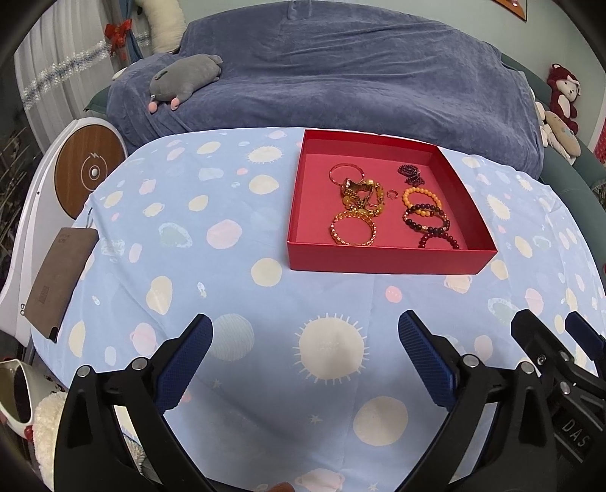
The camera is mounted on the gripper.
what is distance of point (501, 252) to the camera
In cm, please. 25.8cm
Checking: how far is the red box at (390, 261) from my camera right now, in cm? 22.4cm
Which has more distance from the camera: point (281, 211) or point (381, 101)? point (381, 101)
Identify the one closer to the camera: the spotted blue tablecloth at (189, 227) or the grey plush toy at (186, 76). the spotted blue tablecloth
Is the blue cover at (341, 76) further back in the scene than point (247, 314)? yes
